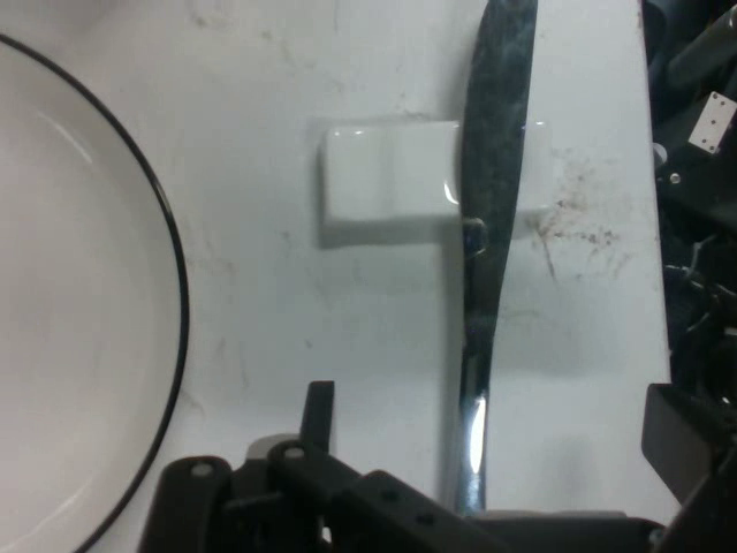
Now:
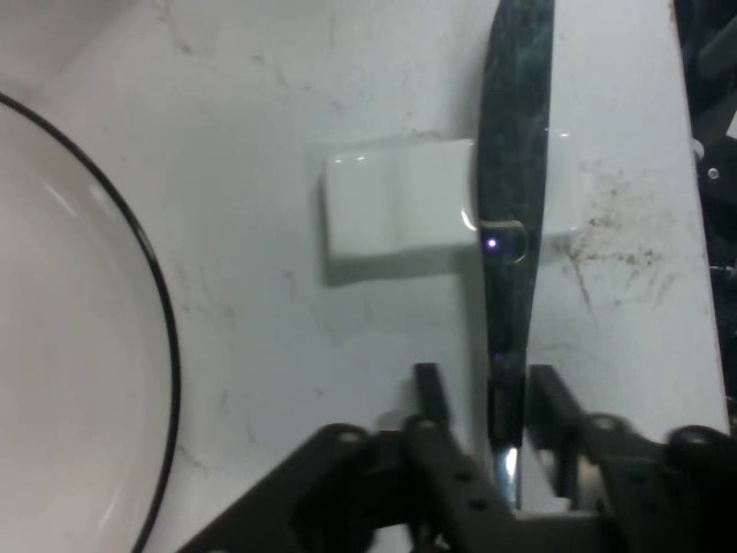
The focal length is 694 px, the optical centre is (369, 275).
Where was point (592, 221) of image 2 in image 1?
[560, 203]
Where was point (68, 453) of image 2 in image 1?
[73, 389]
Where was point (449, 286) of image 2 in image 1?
[432, 255]
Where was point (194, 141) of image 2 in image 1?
[203, 108]
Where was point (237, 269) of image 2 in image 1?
[238, 228]
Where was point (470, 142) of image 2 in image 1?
[456, 124]
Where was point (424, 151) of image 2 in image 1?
[415, 130]
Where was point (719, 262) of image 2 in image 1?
[675, 261]
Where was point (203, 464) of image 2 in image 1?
[201, 406]
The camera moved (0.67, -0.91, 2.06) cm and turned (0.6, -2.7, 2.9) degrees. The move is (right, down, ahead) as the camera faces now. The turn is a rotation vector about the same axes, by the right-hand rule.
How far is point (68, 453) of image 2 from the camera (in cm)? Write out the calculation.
Match in image 1: (73, 389)
Lens distortion: small
With the camera's turn undone = (73, 389) rotated by (-0.6, 2.7, -2.9) degrees = (117, 408)
Parallax in x = 117 - 68 = 49 px
Pixels from centre = 117 - 369 = -252 px
Depth = (focal length × move right - pixels from centre × move ahead) / parallax = (694 × 0.67 - (-252) × 2.06) / 49 = (464.98 - (-519.12)) / 49 = 984.1 / 49 = 20.1 cm
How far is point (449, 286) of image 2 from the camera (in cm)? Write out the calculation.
Match in image 1: (432, 255)
Lens distortion: small
With the camera's turn undone = (432, 255) rotated by (-0.6, 2.7, -2.9) degrees = (464, 258)
Parallax in y = 258 - 286 = -28 px
Pixels from centre = 258 - 275 = -17 px
Depth = (focal length × move down - pixels from centre × move ahead) / parallax = (694 × (-0.91) - (-17) × 2.06) / (-28) = (-631.54 - (-35.02)) / (-28) = -596.52 / (-28) = 21.3 cm
